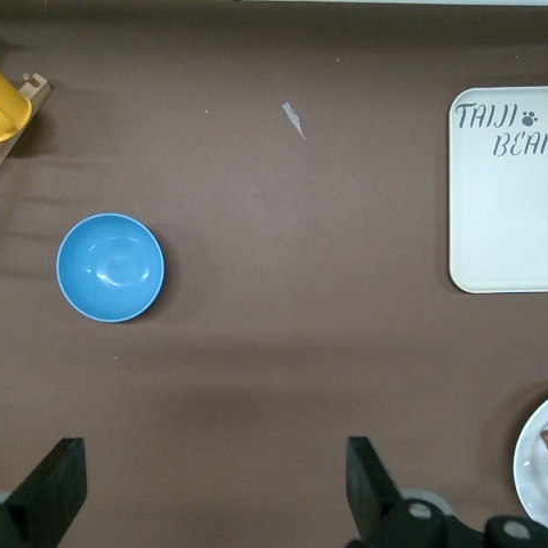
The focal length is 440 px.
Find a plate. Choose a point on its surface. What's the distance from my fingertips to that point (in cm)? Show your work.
Where the fingertips would meet: at (217, 446), depth ≈ 16.4 cm
Plate: at (528, 145), depth ≈ 57.1 cm
Ahead = object depth - fingertip depth = 57.1 - 16.4 = 40.7 cm
Right of the fingertips ≈ 37.8 cm
Down from the fingertips ≈ -23.6 cm
Straight-line distance = √(ahead² + right² + down²) = √(40.7² + 37.8² + (-23.6)²) = 60.4 cm
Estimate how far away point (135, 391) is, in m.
0.60
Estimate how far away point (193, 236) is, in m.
0.59
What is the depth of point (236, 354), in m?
0.59
